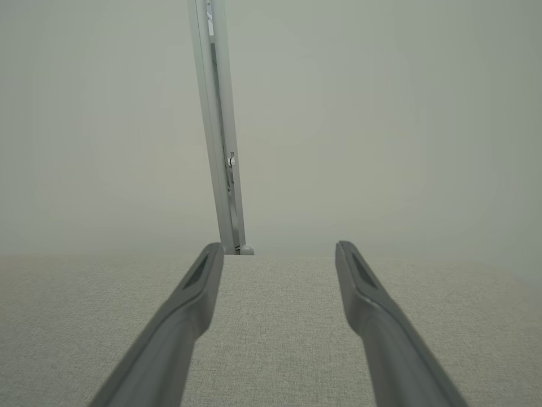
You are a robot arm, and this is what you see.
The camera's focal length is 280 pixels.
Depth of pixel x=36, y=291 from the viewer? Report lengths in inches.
15 inches
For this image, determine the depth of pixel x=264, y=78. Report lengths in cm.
65 centimetres
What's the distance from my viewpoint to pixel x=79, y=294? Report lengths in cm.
37 centimetres
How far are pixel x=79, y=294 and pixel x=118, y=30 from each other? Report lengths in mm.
592 millimetres
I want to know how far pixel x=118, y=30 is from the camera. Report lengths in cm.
65 centimetres
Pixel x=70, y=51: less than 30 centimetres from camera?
nope
